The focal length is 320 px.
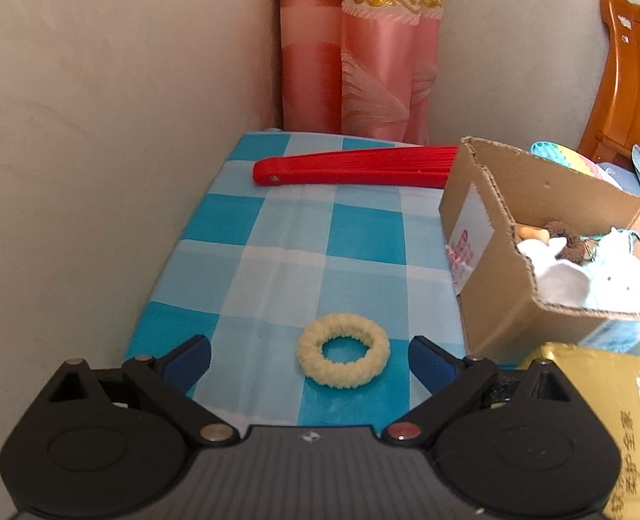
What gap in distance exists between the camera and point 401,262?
214 millimetres

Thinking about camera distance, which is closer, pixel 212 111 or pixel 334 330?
pixel 334 330

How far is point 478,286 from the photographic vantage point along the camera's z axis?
0.16 m

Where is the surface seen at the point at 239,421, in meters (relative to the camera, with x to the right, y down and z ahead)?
(-0.039, 0.080, 0.140)

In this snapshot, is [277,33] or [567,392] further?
[277,33]

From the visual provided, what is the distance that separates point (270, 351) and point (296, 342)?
0.01 meters

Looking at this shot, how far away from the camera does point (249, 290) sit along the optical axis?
0.635 feet

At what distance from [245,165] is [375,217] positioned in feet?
0.44

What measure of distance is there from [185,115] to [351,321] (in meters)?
0.18

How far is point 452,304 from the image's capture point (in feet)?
0.63

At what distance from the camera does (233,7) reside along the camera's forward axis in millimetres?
225

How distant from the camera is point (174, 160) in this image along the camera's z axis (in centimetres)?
20.1

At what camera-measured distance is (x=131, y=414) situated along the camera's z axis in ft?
0.20

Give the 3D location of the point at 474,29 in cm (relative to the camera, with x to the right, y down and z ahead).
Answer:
(46.2, -67.7, 67.2)

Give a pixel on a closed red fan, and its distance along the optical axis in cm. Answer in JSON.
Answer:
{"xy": [352, 171], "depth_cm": 26.6}

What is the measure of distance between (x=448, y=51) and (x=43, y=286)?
1035 mm

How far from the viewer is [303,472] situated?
49 millimetres

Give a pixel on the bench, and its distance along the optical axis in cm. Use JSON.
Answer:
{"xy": [271, 250], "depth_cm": 21.6}

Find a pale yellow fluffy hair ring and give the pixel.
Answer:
[342,351]

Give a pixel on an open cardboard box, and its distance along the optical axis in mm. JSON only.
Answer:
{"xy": [502, 301], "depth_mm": 134}

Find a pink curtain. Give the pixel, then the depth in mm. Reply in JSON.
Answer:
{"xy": [356, 62], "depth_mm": 335}

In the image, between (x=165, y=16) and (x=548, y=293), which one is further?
(x=165, y=16)
